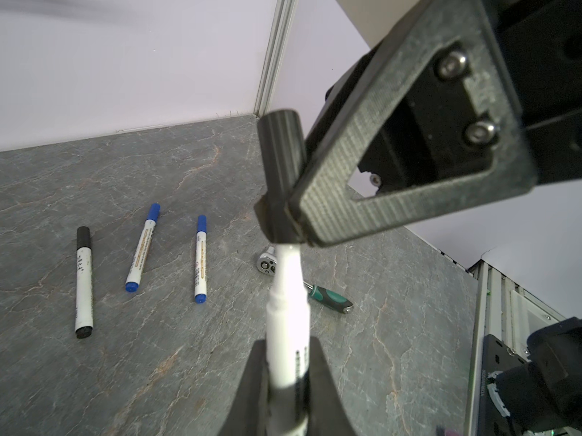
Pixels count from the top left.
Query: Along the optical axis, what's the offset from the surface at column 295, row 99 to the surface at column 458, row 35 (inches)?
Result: -25.5
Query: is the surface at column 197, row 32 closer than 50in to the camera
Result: Yes
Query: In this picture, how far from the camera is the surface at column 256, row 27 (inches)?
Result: 24.6
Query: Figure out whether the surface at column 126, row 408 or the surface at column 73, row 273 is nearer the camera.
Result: surface at column 126, row 408
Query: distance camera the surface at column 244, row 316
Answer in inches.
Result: 12.3
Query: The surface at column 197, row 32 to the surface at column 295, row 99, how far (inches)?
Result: 11.8
